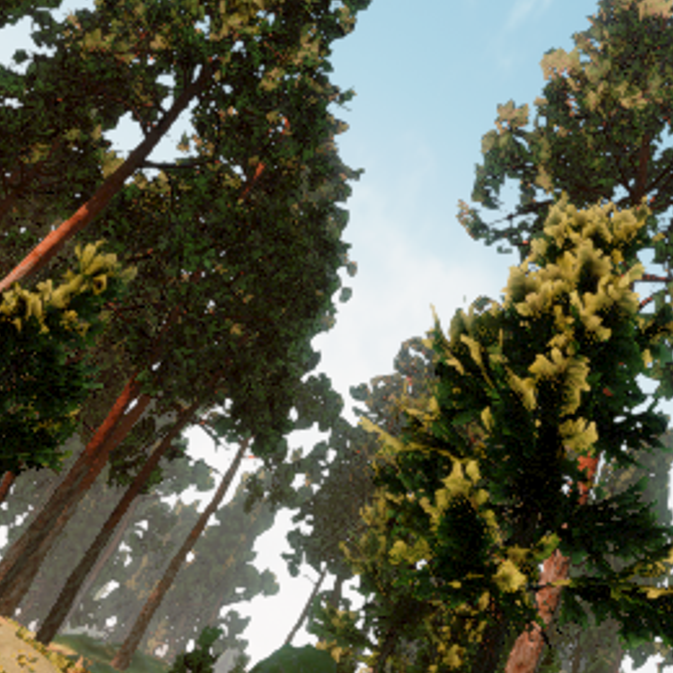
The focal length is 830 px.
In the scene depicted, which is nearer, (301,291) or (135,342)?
(135,342)

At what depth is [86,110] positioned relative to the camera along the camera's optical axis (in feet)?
131

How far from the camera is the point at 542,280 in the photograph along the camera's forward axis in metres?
14.6

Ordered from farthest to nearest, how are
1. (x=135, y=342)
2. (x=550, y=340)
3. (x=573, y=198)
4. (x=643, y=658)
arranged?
(x=643, y=658) > (x=573, y=198) > (x=135, y=342) > (x=550, y=340)

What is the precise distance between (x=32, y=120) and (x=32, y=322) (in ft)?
77.8

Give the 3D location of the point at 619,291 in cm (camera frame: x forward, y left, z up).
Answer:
(1319, -468, 75)

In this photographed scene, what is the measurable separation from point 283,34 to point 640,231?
21.0m

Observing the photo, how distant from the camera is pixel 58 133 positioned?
4061 cm

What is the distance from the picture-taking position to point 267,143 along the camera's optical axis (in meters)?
38.1

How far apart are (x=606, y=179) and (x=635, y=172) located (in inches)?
140

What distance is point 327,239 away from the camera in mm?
46583

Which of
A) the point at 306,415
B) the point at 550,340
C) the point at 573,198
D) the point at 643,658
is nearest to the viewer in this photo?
the point at 550,340

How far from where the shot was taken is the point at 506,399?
1268 centimetres

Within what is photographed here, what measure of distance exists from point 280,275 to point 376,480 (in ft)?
87.2

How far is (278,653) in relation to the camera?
4096 cm

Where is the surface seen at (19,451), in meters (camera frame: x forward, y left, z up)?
(15.57, 4.85, -1.56)

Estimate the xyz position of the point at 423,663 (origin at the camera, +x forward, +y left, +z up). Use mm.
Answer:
(36872, -3992, -12487)

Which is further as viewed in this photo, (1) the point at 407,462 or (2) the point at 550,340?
(1) the point at 407,462

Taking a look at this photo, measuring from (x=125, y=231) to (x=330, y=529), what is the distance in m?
48.3

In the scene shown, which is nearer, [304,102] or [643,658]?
[304,102]

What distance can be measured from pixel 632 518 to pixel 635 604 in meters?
2.35

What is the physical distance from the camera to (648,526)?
14.6 meters

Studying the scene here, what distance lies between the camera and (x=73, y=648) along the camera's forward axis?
70640 mm
